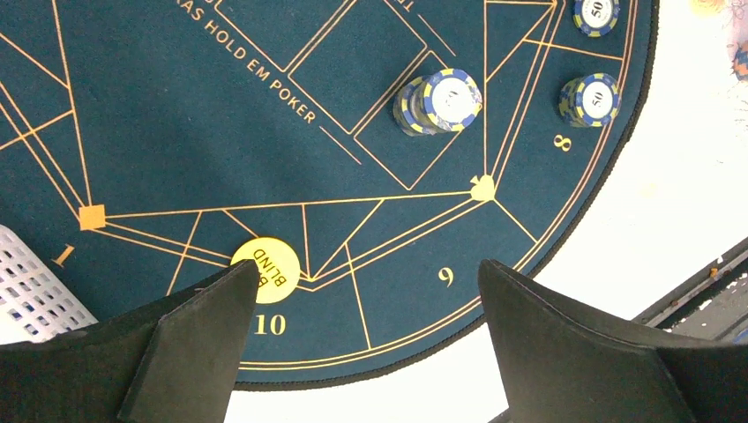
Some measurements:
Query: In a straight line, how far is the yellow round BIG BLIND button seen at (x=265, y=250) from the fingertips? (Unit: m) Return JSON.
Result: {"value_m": 0.152}
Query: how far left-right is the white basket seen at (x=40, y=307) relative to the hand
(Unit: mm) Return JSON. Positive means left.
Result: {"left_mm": 185}
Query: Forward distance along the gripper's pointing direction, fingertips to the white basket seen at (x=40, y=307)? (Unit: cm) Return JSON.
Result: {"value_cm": 1.3}
